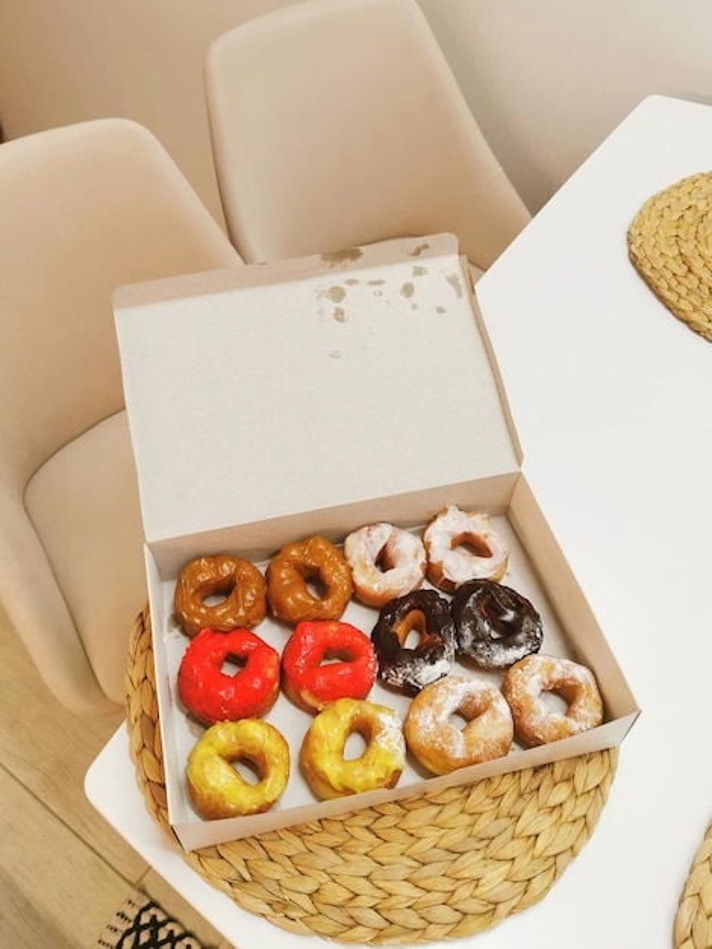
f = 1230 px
Please work out how wide the white cardboard donut box at (332,467) is. I need it in millimeters. Reply in plain English.
Answer: I'd say 355 mm.
What's the actual width across the yellow glazed donut at (334,748), in millimeters? Reply in plain English.
Answer: Looks like 86 mm.
whats closer to the camera the white cardboard donut box at (332,467) or the round rattan placemat at (391,843)
Reply in plain English.
Answer: The round rattan placemat, I think.
How wide is the red glazed donut at (223,685), for grasping purposes, in millimeters? Reply in plain English.
Answer: 83 mm wide.
Tell me how long the round rattan placemat at (391,843) is, end to end. I need it in millimeters. Reply in plain English.
Answer: Looks like 321 mm.
